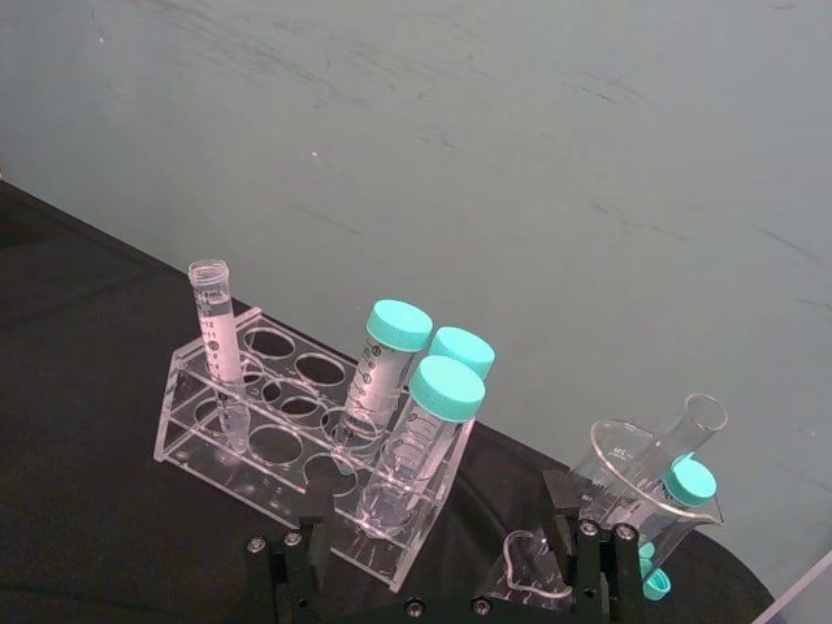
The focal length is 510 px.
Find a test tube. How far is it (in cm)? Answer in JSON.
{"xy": [446, 390], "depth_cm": 22.7}
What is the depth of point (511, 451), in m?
0.388
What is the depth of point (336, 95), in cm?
72.8
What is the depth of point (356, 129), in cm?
73.6
